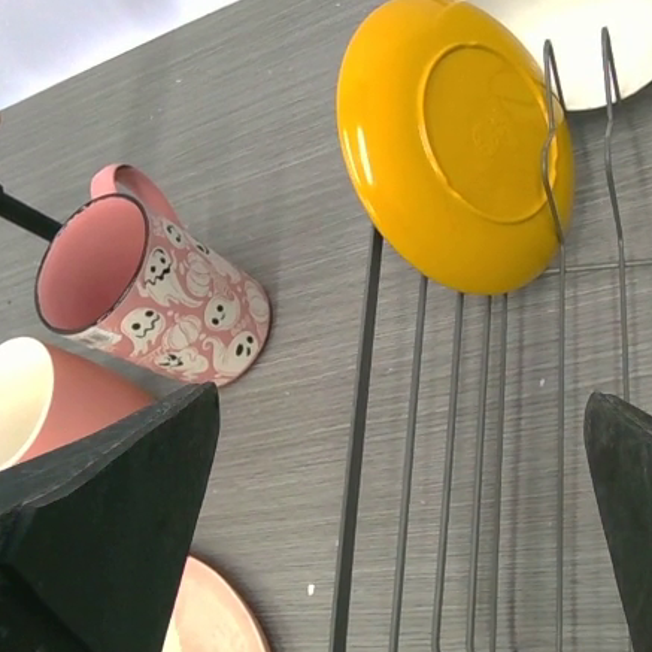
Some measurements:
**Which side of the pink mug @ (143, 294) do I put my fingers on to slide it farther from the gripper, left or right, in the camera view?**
right

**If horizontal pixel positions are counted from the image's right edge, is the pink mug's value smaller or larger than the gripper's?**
larger

